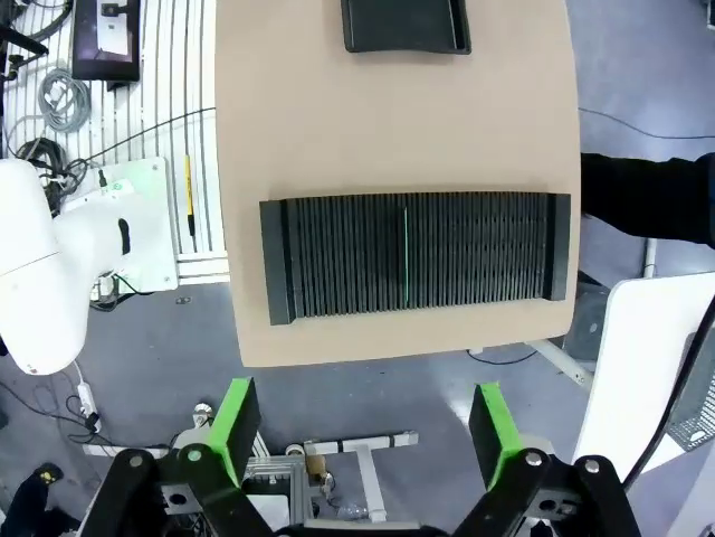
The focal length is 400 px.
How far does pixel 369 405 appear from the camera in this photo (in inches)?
65.87

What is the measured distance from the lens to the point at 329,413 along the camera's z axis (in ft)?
5.450

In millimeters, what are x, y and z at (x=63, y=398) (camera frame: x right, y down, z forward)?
(-1430, 583, 1512)

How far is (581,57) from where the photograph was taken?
4.532 ft

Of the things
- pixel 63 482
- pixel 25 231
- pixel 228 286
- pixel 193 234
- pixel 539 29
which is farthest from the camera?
pixel 63 482

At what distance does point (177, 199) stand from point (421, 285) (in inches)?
18.23

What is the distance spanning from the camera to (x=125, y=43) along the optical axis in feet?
1.837

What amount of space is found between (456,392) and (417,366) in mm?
242

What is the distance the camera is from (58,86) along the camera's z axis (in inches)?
22.62

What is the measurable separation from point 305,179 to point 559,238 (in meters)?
0.411

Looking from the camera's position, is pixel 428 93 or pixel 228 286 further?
pixel 228 286

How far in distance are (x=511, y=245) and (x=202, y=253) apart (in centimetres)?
54.4

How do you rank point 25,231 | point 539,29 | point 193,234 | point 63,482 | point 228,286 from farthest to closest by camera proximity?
1. point 63,482
2. point 228,286
3. point 193,234
4. point 539,29
5. point 25,231

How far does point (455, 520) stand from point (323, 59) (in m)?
2.289

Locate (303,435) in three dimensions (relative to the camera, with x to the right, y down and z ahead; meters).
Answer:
(-0.238, 0.696, 1.676)

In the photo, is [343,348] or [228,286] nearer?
[343,348]

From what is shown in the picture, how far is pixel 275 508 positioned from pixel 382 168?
1.378 m

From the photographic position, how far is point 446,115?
0.567m

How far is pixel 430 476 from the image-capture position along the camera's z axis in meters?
1.821

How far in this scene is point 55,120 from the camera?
590mm

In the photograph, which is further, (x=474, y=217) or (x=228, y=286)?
(x=228, y=286)

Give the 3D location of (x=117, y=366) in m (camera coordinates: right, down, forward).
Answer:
(-1.047, 0.382, 1.507)

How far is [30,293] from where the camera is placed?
304 mm
